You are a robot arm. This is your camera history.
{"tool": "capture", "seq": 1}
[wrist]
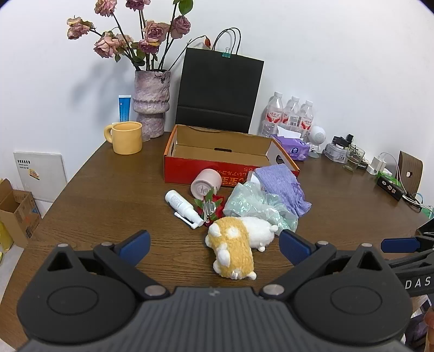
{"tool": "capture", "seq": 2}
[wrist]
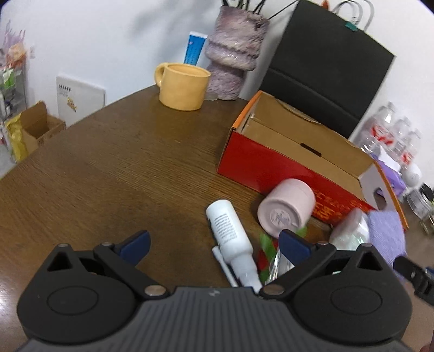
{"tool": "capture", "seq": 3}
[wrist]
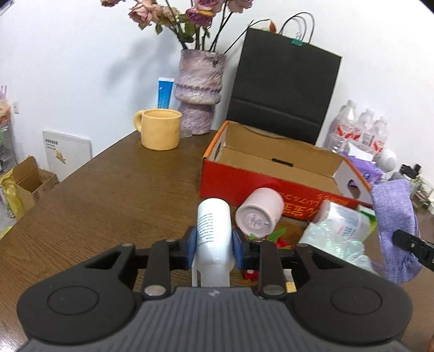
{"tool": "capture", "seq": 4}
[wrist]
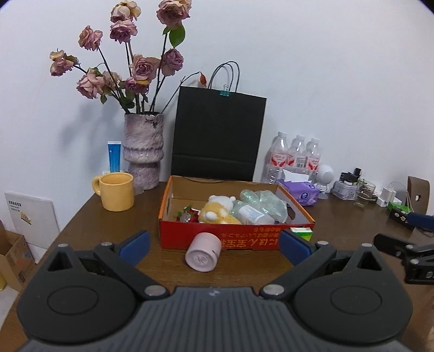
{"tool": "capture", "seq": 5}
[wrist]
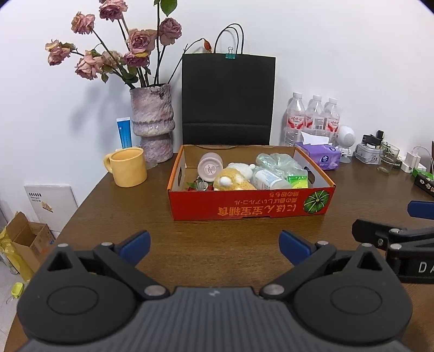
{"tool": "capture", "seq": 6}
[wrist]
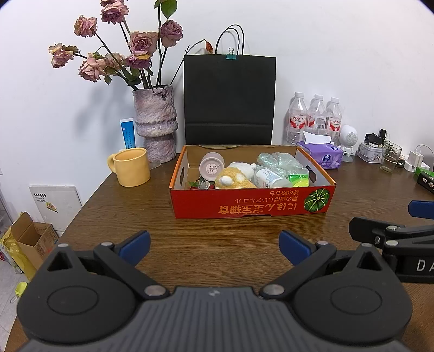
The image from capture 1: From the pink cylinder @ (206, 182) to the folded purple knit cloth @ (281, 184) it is sixteen centimetres.
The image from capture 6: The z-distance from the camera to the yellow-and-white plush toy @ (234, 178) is forty centimetres.
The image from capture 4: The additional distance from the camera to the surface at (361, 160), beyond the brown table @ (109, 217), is thirty-four centimetres.
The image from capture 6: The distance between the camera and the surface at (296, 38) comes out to fifty-two centimetres.
